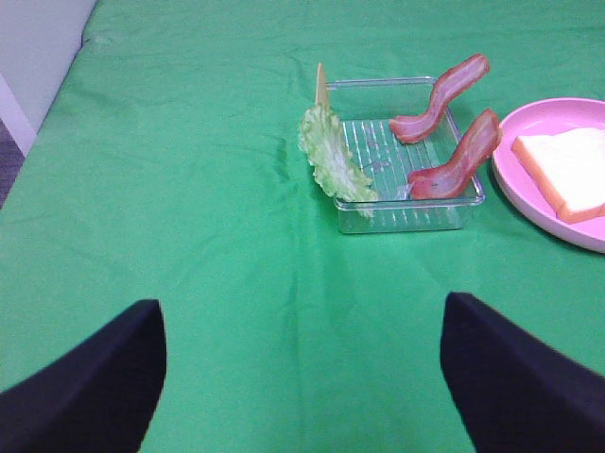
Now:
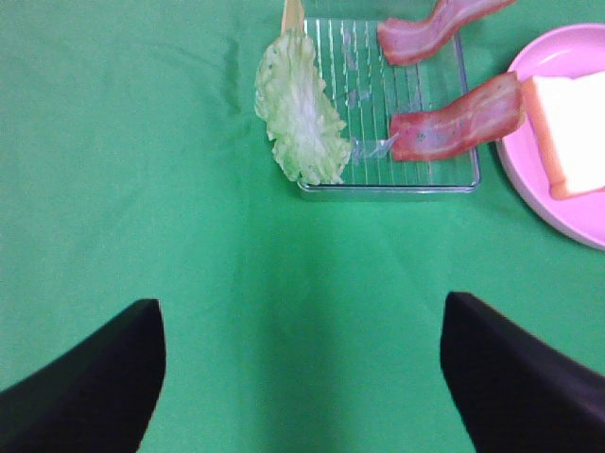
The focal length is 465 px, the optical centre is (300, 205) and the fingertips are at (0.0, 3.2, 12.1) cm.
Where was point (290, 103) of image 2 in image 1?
[325, 150]
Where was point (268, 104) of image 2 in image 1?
[308, 145]
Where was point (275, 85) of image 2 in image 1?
[312, 135]
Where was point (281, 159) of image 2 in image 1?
[320, 181]
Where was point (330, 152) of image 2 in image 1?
[360, 193]
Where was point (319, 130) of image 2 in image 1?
[350, 178]
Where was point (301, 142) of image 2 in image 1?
[335, 176]
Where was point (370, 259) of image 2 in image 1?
[405, 274]
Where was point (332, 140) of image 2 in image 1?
[361, 187]
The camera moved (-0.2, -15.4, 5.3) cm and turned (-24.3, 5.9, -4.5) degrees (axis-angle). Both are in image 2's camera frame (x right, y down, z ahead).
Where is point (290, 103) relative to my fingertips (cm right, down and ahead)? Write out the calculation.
Match in image 1: (325, 150)
Lens distortion: small
With the camera's turn undone = (325, 150) rotated by (24.3, -5.9, 4.5) degrees = (290, -74)
Disparity in y = -74 - 103 = -177 px
Pixels from centre = -74 - 205 = -279 px
Depth = (focal length · move down - pixels from centre · move ahead) / disparity = (465 · (-15.4) - (-279) · 5.3) / (-177) = (-7161 - (-1478.7)) / (-177) = -5682.3 / (-177) = 32.1 cm
Right of the camera = (x - centre x) · depth / focal length = (290 - 300) · 32.1 / 465 = -0.7 cm
Down from the camera = (y - centre y) · depth / focal length = (103 - 205) · 32.1 / 465 = -7.0 cm
Offset = (right, down, depth) - fingertips = (-0.7, -7.0, 32.1) - (0.0, 3.2, 12.1) = (-0.7, -10.2, 20.0) cm
Between the fingers? no
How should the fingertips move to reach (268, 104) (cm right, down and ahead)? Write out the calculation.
Match in image 1: (308, 145)
Lens distortion: small
With the camera's turn undone = (308, 145) rotated by (24.3, -5.9, 4.5) degrees = (271, -83)
Disparity in y = -83 - 104 = -187 px
Pixels from centre = -83 - 205 = -288 px
Depth = (focal length · move down - pixels from centre · move ahead) / disparity = (465 · (-15.4) - (-288) · 5.3) / (-187) = (-7161 - (-1526.4)) / (-187) = -5634.6 / (-187) = 30.1 cm
Right of the camera = (x - centre x) · depth / focal length = (268 - 300) · 30.1 / 465 = -2.1 cm
Down from the camera = (y - centre y) · depth / focal length = (104 - 205) · 30.1 / 465 = -6.5 cm
Offset = (right, down, depth) - fingertips = (-2.1, -6.5, 30.1) - (0.0, 3.2, 12.1) = (-2.1, -9.7, 18.0) cm
Between the fingers? no
